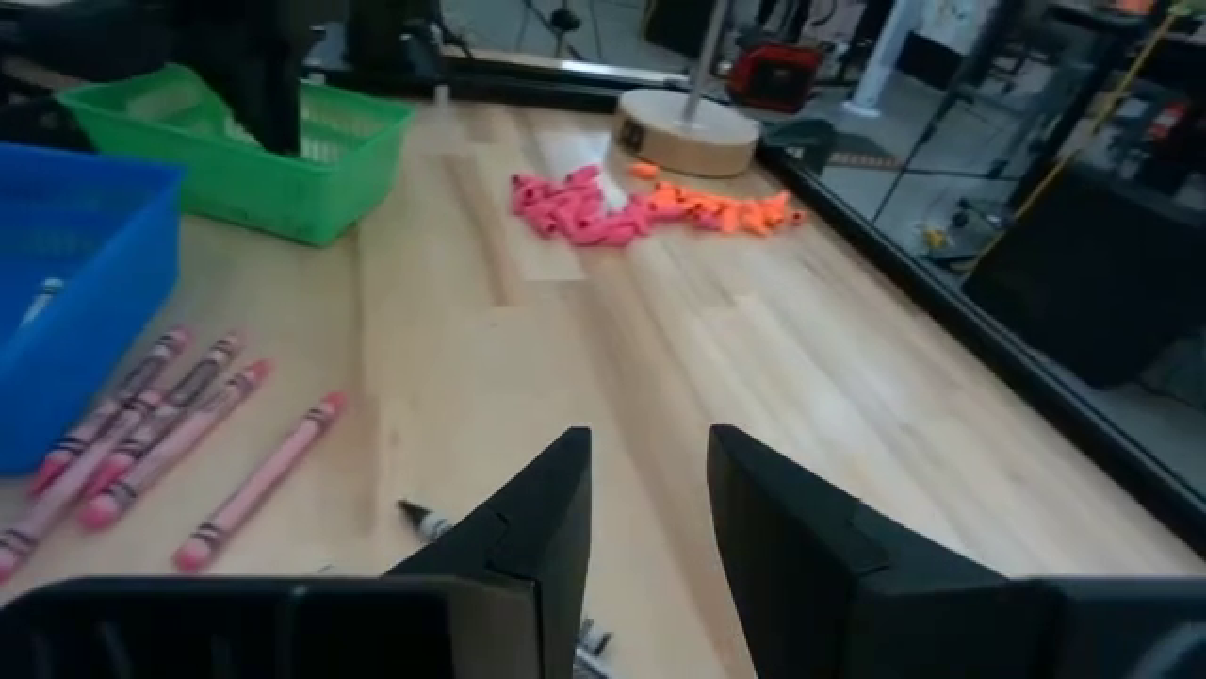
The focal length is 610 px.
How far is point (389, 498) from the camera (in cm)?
23.7
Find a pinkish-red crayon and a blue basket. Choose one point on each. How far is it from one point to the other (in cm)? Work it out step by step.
Pinkish-red crayon: pixel (195, 383), depth ≈ 25.3 cm
Blue basket: pixel (89, 215), depth ≈ 28.6 cm
Offset across the image ≈ 10.5 cm
Depth offset = 28.6 - 25.3 = 3.3 cm
Total distance = sqrt(offset across the image^2 + depth offset^2) = sqrt(10.5^2 + 3.3^2) = 11.0 cm
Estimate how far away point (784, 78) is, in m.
3.593
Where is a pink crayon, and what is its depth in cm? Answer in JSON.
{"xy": [208, 540], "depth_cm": 20.5}
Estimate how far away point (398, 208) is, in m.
0.408
